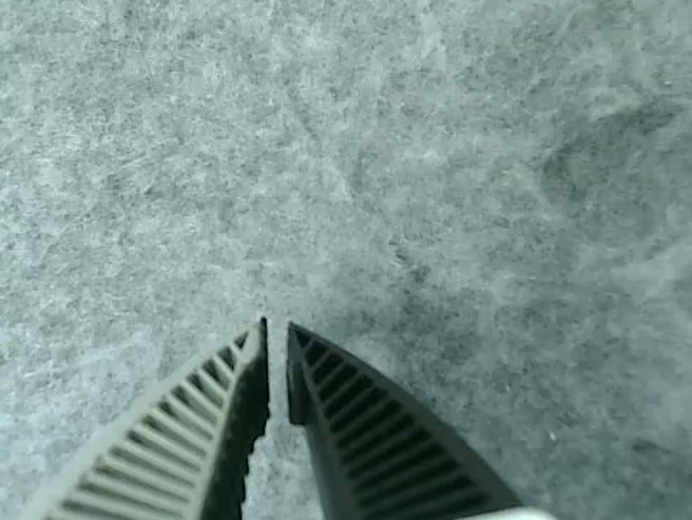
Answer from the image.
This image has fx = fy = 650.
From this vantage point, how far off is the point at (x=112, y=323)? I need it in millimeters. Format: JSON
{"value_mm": 148}
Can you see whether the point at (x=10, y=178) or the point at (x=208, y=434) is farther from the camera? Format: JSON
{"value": "point at (x=10, y=178)"}
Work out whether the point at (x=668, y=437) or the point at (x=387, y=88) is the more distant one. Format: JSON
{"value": "point at (x=387, y=88)"}
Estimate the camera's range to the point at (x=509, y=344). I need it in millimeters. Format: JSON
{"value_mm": 139}
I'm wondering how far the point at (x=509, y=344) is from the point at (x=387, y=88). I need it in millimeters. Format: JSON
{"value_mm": 66}
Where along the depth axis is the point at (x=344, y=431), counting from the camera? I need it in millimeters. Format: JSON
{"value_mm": 102}
